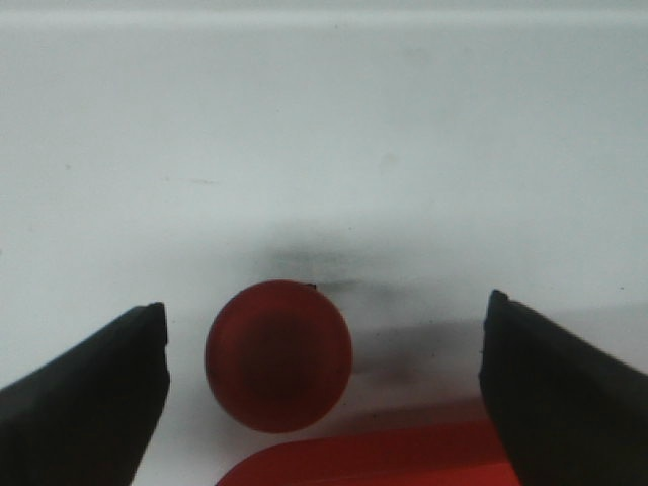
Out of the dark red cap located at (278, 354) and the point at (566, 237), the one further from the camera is the point at (566, 237).
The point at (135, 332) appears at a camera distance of 3.7 inches.
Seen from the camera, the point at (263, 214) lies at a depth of 8.4 inches.
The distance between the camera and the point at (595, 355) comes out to 3.2 inches.
